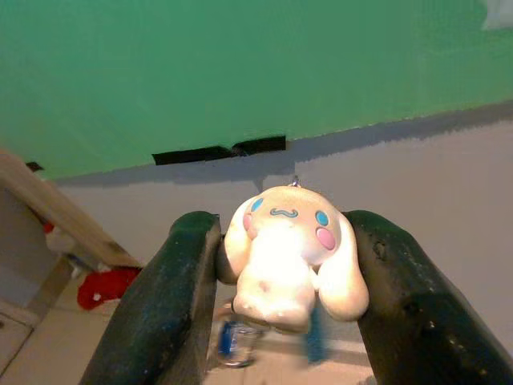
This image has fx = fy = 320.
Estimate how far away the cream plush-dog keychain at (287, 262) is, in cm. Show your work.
Actual size ≈ 3.8 cm
Edges: (269, 188), (305, 331)
Apparent size = √((305 − 269)² + (331 − 188)²) = 147 px
Distance from the camera = focal length × actual size / apparent size = 320 × 3.8 / 147 = 8.3 cm
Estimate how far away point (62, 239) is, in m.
1.124
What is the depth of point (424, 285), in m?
0.062
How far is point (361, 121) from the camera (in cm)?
27.3
